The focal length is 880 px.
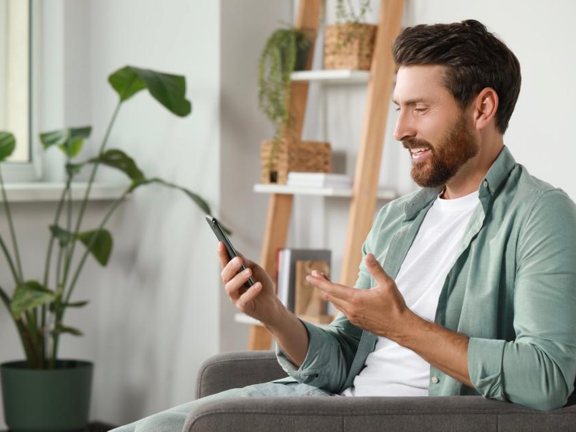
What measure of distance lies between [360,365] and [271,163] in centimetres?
143

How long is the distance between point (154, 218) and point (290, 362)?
6.01 feet

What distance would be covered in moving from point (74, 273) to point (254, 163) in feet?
2.90

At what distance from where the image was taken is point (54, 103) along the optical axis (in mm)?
3677

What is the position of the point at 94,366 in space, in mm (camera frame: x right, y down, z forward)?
(-812, 635, 3731)

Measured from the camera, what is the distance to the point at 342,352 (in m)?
1.86

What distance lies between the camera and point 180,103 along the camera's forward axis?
10.1 ft

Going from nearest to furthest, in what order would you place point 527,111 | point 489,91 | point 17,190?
point 489,91, point 527,111, point 17,190

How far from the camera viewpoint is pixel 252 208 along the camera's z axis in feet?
11.2

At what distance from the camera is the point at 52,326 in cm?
334

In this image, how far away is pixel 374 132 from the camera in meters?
2.96

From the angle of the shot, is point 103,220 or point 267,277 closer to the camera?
point 267,277

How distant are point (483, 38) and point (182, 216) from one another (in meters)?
1.93

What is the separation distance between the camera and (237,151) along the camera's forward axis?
3339 millimetres

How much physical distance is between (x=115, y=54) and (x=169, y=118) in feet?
1.35

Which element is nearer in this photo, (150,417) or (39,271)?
(150,417)

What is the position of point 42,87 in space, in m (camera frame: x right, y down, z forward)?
(-1.03, -0.54, 3.71)

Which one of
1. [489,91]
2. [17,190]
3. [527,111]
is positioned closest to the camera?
[489,91]

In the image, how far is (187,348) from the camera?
11.3 ft

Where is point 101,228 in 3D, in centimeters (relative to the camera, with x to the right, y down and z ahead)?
(-69, 5, 330)

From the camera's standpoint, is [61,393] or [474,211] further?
[61,393]

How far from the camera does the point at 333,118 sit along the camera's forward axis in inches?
131

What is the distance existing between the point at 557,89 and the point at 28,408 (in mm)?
2072
